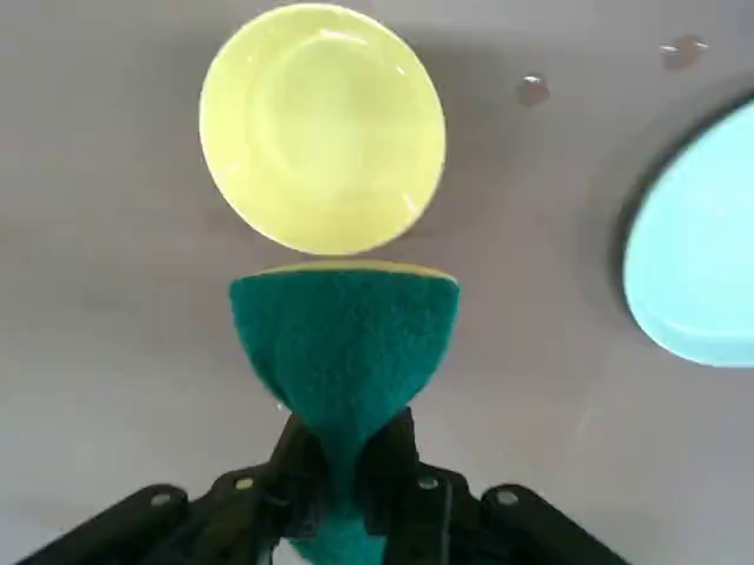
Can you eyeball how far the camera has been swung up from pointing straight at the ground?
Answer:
about 31°
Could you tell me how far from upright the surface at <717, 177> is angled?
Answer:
about 87°
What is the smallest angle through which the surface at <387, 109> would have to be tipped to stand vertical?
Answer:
about 69°
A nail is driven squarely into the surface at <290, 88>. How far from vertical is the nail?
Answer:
about 6°
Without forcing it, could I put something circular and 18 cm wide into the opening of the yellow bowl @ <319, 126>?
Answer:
no
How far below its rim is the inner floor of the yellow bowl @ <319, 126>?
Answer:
about 4 cm
